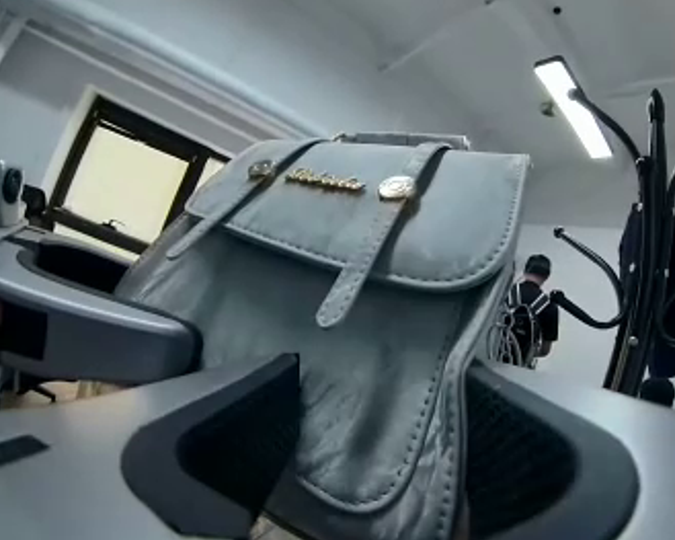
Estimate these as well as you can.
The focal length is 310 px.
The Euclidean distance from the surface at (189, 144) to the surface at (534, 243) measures 3.62 metres.
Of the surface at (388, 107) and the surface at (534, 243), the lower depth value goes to the surface at (388, 107).
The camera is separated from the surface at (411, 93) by 2.46 metres.
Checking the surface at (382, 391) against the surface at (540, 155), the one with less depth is the surface at (382, 391).
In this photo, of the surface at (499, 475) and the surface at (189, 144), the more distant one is the surface at (189, 144).
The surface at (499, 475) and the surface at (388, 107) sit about 2.76 metres from each other.
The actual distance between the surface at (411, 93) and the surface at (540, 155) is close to 1.71 metres.
